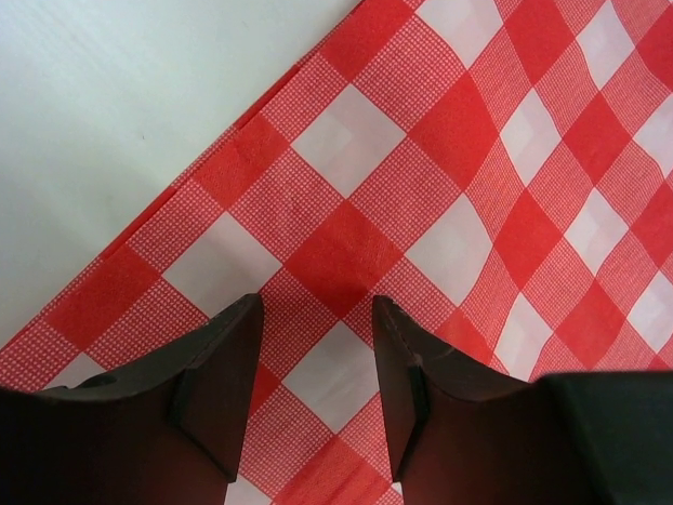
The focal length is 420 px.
> What's the depth of the checked cloth located at (423, 209) in this frame, in cm? Tell me briefly.
Depth: 15.5 cm.
> What depth does the camera see the surface at (146, 146) at, in cm? Tell me briefly.
Depth: 14.2 cm.
> How far is the surface at (409, 189) from where the picture was taken, in cm? Tell me briefly.
Roughly 15.3 cm.
> Along the camera's depth axis, how much farther is the surface at (539, 106) than the surface at (365, 75), in cm? Tell me briefly.
Something like 3.0 cm.
